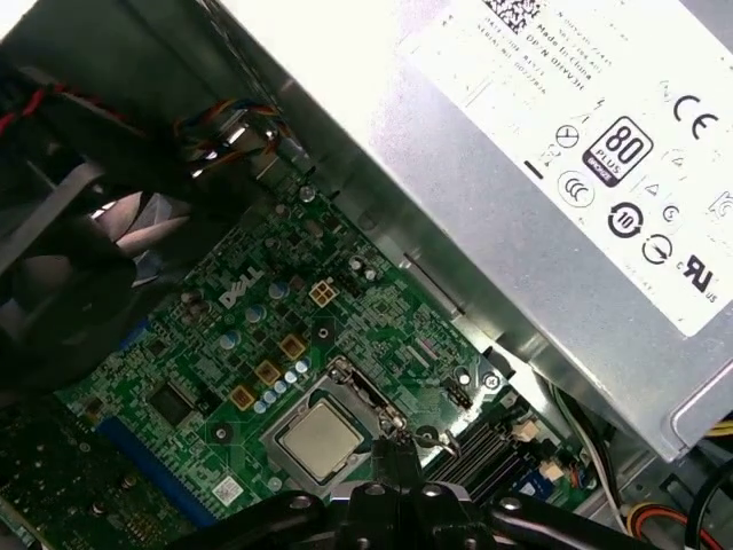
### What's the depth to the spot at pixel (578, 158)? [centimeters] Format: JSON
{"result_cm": 9}

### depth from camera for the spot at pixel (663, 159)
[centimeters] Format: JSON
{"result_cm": 9}

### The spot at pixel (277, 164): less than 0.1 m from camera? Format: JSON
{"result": false}

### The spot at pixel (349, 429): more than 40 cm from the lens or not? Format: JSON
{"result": false}

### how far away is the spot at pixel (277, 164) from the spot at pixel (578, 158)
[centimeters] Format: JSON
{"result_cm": 16}

